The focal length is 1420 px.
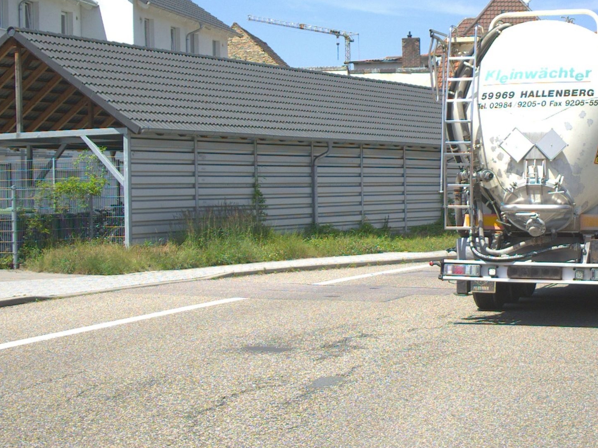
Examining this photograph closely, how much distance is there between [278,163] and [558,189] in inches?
667

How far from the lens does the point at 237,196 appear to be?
31332mm

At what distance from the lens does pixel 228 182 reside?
3118 centimetres

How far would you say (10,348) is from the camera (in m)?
14.7

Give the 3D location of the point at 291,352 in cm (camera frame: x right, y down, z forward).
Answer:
(-7, 132, 1458)

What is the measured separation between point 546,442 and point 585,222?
8.27m

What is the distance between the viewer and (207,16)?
5544cm

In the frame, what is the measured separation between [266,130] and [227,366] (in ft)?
63.8

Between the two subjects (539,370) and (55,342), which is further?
(55,342)

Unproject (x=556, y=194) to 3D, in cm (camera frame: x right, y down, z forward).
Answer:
(303, -35, 1662)

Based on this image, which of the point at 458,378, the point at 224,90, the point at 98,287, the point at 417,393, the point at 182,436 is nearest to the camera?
the point at 182,436

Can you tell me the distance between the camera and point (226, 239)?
97.1 feet

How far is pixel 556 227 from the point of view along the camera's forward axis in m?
16.8

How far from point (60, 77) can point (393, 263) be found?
340 inches

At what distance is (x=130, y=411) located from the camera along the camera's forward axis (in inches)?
406

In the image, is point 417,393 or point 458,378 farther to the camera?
point 458,378

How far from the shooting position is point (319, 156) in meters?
34.7

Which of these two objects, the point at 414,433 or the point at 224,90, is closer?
the point at 414,433

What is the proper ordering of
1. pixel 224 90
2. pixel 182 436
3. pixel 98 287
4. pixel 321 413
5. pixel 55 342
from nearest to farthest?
pixel 182 436 → pixel 321 413 → pixel 55 342 → pixel 98 287 → pixel 224 90

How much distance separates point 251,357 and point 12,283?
9.99 m

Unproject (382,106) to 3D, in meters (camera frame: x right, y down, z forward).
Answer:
(2.38, -3.34, 40.60)

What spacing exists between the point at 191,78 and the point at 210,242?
5.08 m

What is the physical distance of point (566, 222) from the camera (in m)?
17.0
